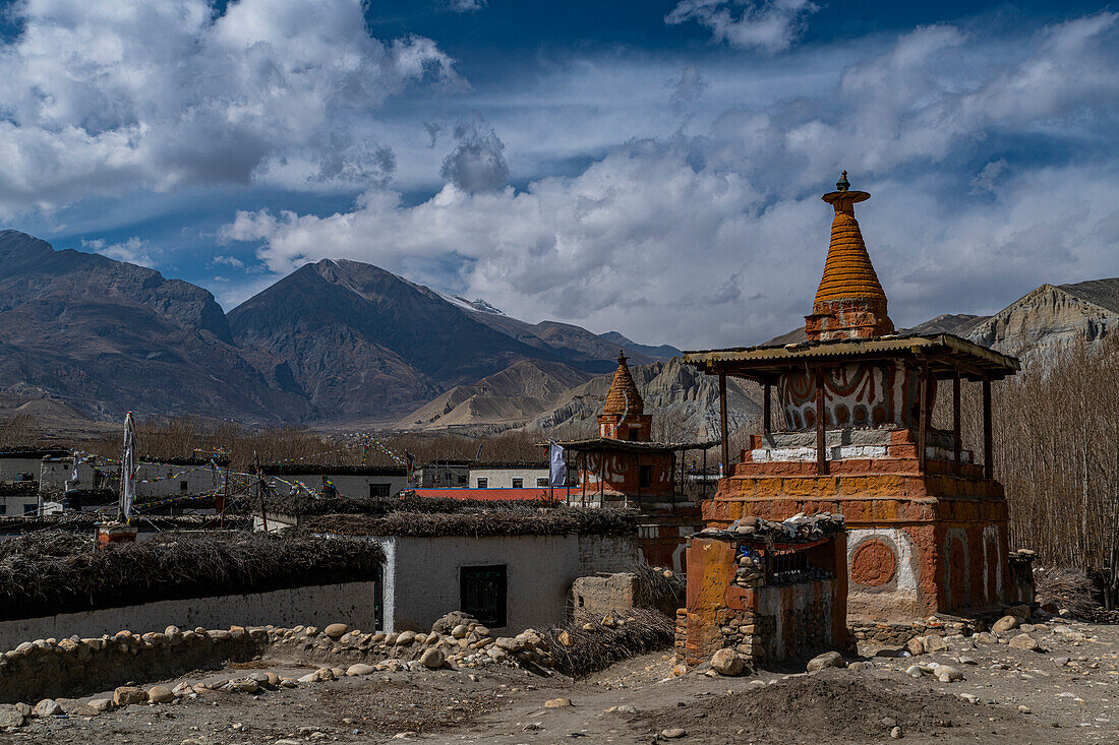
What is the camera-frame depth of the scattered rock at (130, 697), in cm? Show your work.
Edge pixels: (113, 699), (147, 693)
Actual size across the view ≈ 38.7 cm
Size in the image = √((147 − 113)² + (699 − 693)²) = 35 px
Focal length ≈ 950 px
Depth = focal length × actual size / size in the image = 950 × 38.7 / 35 = 1050.4 cm
